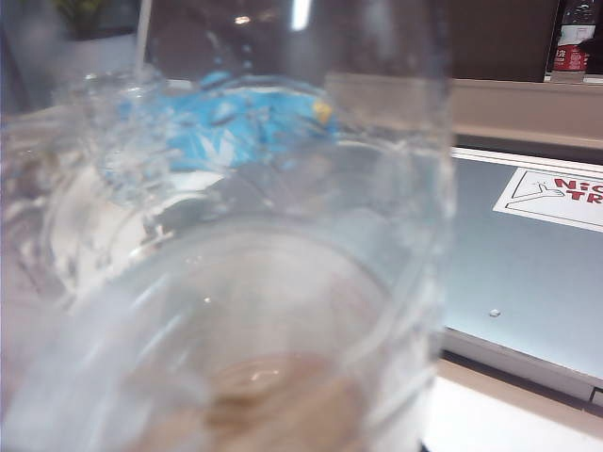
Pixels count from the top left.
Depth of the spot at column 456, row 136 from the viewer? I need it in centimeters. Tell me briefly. Close to 52.0 cm.
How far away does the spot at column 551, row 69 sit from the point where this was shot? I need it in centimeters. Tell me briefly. Somewhere near 49.5 cm.
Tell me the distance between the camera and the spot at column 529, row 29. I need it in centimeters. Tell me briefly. That's 49.2 cm.
